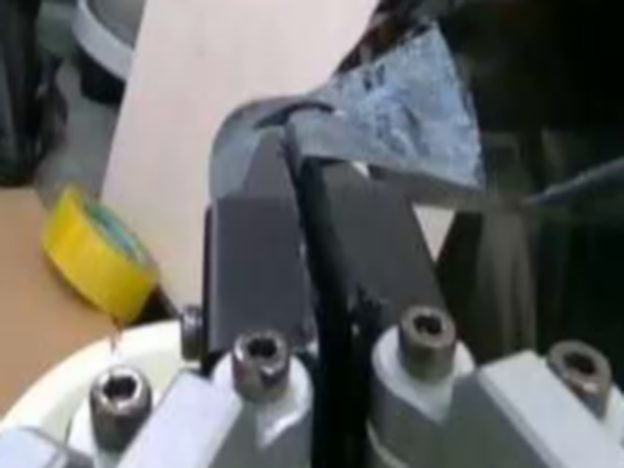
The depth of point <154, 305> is 735mm.
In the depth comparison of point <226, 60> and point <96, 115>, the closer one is point <226, 60>.
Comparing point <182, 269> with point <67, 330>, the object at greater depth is point <182, 269>.
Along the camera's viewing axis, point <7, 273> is 631mm out.
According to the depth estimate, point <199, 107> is 698mm from the camera.
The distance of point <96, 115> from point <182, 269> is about 520mm.
